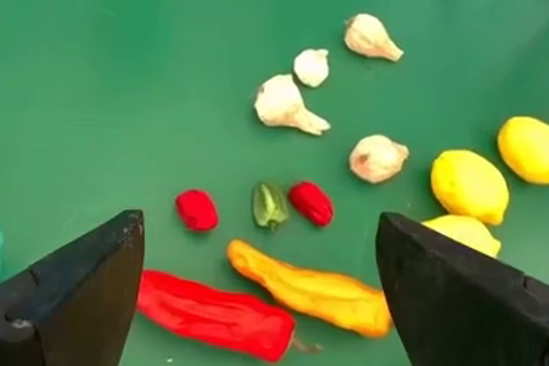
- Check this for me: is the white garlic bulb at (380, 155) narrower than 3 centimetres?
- No.
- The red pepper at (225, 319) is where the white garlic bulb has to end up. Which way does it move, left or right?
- Left.
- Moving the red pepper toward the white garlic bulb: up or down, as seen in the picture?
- Up.
